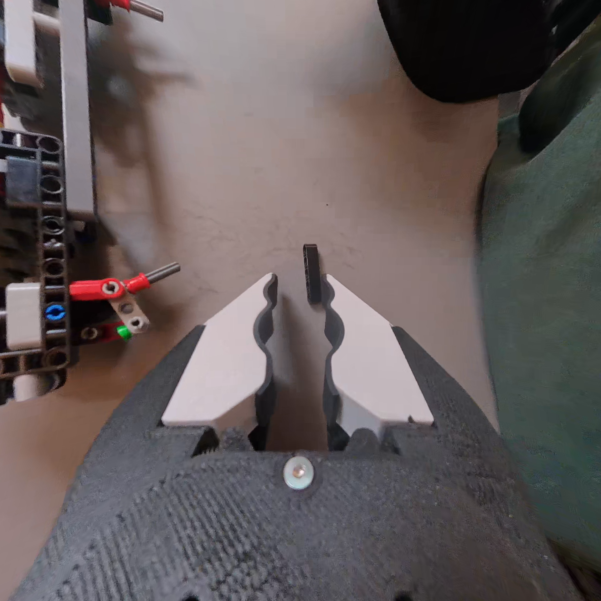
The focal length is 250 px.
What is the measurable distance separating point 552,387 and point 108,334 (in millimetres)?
258

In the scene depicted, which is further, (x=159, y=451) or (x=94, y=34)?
(x=94, y=34)

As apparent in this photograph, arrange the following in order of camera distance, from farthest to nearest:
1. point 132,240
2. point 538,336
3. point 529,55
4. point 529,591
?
point 529,55
point 538,336
point 132,240
point 529,591

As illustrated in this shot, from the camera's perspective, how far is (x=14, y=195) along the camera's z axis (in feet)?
0.292

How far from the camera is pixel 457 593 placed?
37mm

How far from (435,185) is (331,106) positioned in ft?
0.335

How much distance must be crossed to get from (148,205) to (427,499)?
0.175 meters

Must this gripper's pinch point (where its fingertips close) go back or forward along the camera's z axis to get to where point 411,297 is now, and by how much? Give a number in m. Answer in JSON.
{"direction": "forward", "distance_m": 0.038}

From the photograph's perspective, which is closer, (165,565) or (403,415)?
(165,565)

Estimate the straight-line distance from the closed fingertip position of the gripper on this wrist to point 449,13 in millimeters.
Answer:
245

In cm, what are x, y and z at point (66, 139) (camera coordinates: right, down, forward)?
(-9.1, -6.3, 9.8)

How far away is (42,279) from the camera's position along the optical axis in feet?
0.289

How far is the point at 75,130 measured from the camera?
0.328 feet

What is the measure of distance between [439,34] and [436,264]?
17.7 centimetres

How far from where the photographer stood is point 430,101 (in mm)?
212

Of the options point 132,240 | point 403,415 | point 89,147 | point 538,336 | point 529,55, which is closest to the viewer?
point 403,415

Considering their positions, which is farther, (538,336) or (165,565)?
(538,336)

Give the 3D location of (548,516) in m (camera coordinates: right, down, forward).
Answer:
(0.176, 0.153, 0.178)

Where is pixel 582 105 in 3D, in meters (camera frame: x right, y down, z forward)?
(0.191, -0.132, 0.171)

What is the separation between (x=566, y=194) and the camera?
158mm

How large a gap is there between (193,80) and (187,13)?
4.5 cm

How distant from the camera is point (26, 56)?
3.80 inches

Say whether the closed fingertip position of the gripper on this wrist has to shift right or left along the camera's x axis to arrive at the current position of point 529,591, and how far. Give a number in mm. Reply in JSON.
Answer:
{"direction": "right", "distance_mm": 34}

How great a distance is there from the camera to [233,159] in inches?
6.38

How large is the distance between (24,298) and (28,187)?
0.040 meters

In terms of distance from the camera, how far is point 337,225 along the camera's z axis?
0.587 ft

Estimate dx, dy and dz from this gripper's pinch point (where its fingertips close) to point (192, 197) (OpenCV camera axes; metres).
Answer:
(-0.066, -0.048, 0.001)
